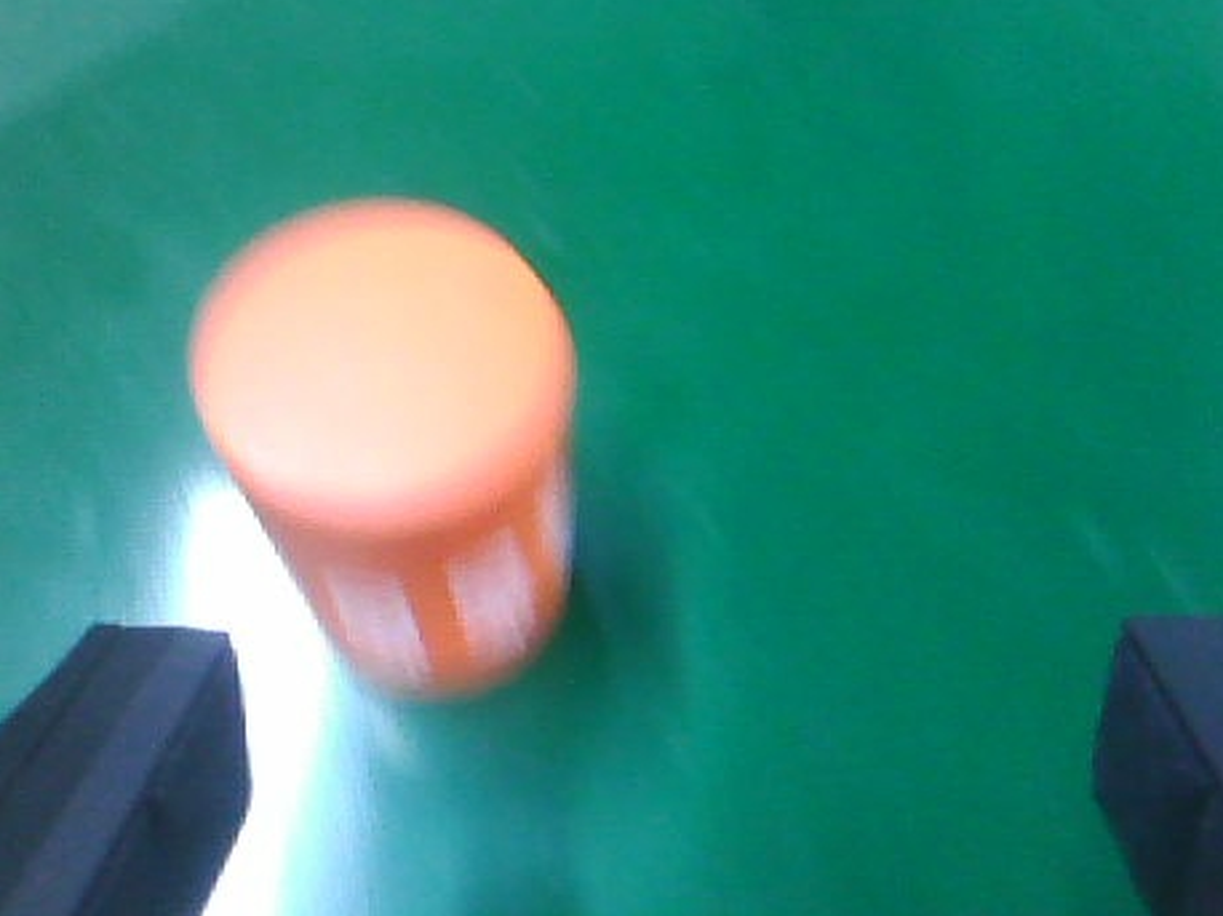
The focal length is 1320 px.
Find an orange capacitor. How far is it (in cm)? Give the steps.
Location: (380, 359)
Opposite edges: (267, 527), (570, 342)
Apparent size = sqrt((570 - 267)**2 + (527 - 342)**2) = 355 px
True size ~ 4.6 cm
Depth = focal length * true size / apparent size = 1320 * 4.6 / 355 = 17.1 cm
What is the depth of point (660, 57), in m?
0.30
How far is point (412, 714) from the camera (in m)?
0.23
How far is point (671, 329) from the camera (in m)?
0.27
